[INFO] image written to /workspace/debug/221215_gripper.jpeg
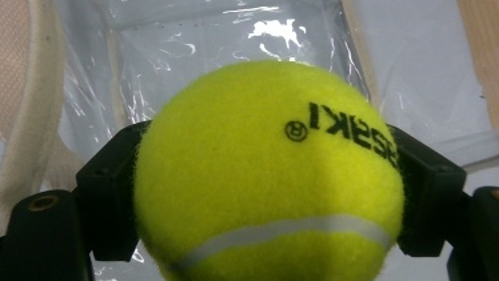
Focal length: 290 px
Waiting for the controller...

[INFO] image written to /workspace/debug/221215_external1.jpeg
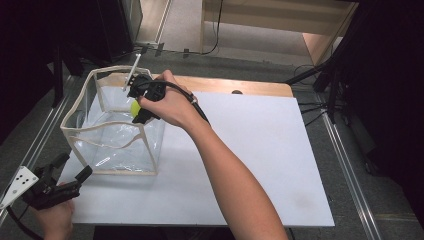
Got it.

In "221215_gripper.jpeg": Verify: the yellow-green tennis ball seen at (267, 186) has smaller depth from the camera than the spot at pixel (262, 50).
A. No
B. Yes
B
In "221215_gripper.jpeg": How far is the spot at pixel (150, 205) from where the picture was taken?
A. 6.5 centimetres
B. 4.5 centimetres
A
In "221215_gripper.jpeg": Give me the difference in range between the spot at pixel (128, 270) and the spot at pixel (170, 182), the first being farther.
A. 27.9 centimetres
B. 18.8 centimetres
B
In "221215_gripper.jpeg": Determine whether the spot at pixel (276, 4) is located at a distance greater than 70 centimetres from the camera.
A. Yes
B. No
B
